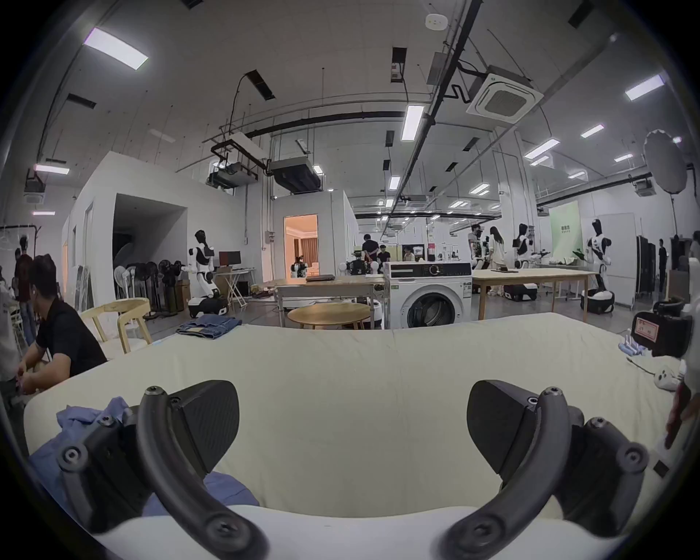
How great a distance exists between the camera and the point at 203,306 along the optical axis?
2867 millimetres

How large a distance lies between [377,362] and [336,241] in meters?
5.857

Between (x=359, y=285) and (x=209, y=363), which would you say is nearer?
(x=209, y=363)

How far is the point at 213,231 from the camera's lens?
455.0 centimetres

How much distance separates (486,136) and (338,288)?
26.128ft

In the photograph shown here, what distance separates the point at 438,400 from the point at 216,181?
257.15 inches

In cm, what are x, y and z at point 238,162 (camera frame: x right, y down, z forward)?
(-286.2, -302.7, 427.8)

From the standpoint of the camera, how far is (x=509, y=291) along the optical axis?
340.5 cm

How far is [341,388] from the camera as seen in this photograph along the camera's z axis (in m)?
0.456

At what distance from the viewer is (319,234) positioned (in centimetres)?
625.1

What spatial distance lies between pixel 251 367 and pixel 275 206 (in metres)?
6.665

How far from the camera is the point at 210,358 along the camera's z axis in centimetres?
55.5

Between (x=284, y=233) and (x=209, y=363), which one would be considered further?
(x=284, y=233)

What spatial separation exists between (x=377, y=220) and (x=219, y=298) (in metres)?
6.463

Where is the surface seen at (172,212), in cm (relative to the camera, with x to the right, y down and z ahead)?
(-422.1, -161.8, 357.6)

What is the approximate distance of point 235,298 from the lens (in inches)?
168.48

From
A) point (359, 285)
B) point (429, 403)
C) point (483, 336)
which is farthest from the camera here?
point (359, 285)

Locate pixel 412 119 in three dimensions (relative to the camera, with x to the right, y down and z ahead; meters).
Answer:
(1.131, -2.911, 2.910)

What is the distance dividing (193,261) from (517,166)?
8789 mm

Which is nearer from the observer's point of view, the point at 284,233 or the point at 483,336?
the point at 483,336

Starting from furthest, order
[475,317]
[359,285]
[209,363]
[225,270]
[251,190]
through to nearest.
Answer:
[251,190], [225,270], [475,317], [359,285], [209,363]

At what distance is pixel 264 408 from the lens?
0.362 metres

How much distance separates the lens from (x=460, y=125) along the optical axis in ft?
15.710
